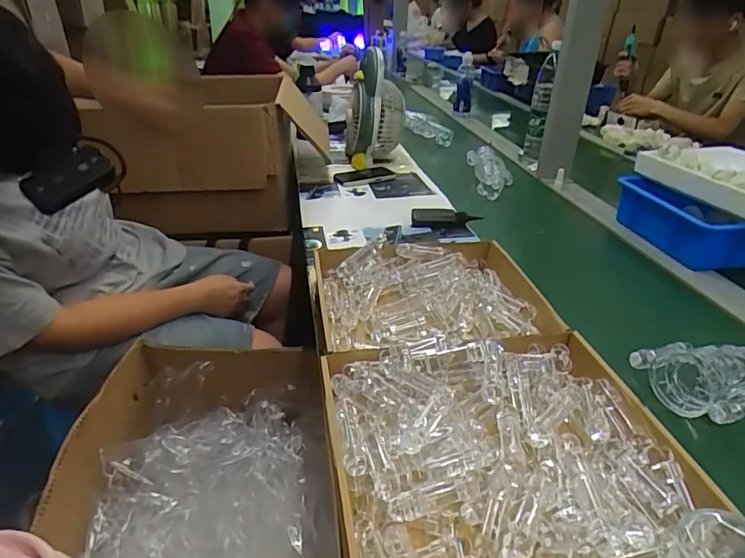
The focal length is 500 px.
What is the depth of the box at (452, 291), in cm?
71.7
